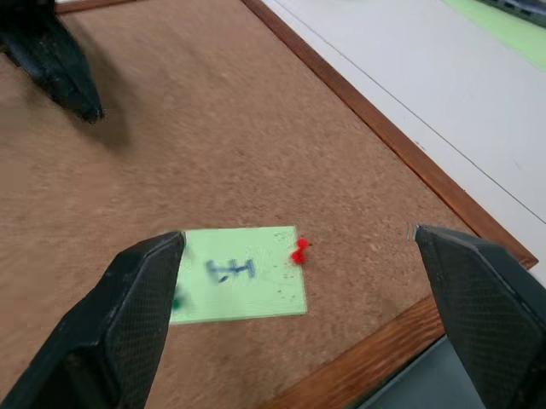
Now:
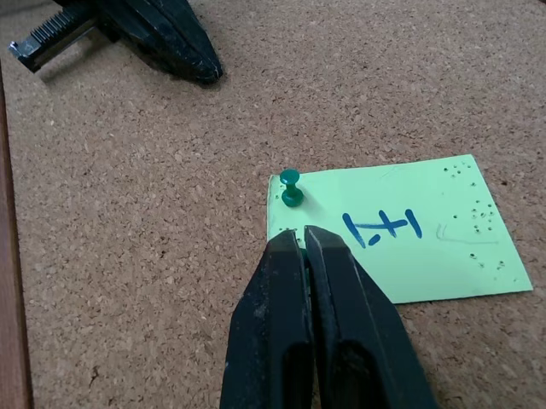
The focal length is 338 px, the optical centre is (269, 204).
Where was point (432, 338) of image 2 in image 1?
[248, 339]
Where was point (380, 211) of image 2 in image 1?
[232, 260]
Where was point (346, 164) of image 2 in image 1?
[217, 225]
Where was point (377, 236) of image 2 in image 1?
[226, 276]
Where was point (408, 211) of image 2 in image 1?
[249, 261]
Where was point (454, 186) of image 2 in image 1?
[278, 246]
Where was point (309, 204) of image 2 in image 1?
[188, 252]
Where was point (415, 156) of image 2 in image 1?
[260, 223]
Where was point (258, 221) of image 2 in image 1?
hidden
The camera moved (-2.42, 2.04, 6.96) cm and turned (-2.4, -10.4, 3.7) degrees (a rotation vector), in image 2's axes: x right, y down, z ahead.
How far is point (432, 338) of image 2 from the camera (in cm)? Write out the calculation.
In image 1: (248, 339)
Lens distortion: small
Without the rotation = (248, 339) rotated by (2.4, 10.4, -3.7) degrees = (318, 323)
Shift in x = 318 − 432 = -114 px
Pixels from centre = 318 − 269 = 49 px
Depth = (focal length × move right − pixels from centre × move ahead) / shift = (338 × (-2.42) − 49 × 6.96) / (-114) = (-817.96 − 341.04) / (-114) = -1159 / (-114) = 10.2 cm
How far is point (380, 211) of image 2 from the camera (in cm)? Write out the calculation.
In image 1: (232, 260)
Lens distortion: small
Without the rotation = (232, 260) rotated by (2.4, 10.4, -3.7) degrees = (297, 246)
Shift in x = 297 − 380 = -83 px
Pixels from centre = 297 − 269 = 28 px
Depth = (focal length × move right − pixels from centre × move ahead) / shift = (338 × (-2.42) − 28 × 6.96) / (-83) = (-817.96 − 194.88) / (-83) = -1012.84 / (-83) = 12.2 cm
